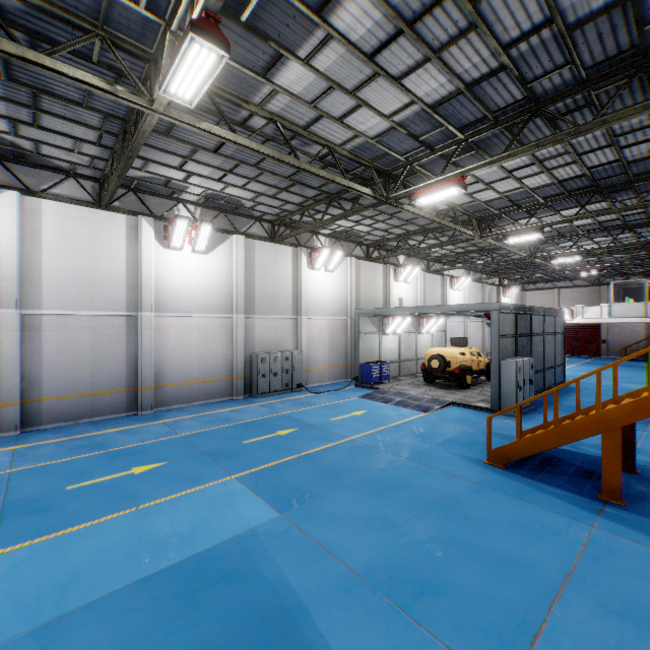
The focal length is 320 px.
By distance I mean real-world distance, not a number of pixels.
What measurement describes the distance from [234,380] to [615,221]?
859 inches

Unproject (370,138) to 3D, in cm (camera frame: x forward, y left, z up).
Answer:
(963, -134, 552)

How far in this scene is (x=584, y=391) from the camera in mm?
17672

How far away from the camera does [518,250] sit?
2030cm

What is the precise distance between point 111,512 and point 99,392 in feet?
24.9

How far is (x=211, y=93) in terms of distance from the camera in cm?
742

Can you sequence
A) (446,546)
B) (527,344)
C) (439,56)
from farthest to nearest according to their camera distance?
(527,344) > (439,56) > (446,546)

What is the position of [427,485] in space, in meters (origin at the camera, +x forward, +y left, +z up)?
(7.30, -2.29, -3.62)

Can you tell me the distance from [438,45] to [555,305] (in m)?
42.2

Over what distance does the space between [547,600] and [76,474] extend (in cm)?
961

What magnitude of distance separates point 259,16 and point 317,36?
1.11 meters

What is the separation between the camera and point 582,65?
6.97 meters

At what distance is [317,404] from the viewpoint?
14.7 meters

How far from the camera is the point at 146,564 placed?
193 inches

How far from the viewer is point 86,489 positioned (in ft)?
23.5

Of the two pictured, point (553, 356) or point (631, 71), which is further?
point (553, 356)

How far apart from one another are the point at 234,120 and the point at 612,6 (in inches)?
319

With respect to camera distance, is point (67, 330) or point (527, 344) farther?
point (527, 344)

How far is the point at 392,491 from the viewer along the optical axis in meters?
7.08

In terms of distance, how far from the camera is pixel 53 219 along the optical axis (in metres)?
11.5

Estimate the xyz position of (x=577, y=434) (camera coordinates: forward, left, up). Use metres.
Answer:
(7.09, -5.51, -2.38)

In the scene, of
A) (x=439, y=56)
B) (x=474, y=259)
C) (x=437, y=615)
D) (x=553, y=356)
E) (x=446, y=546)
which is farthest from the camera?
(x=474, y=259)

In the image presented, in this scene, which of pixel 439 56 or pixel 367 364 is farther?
pixel 367 364
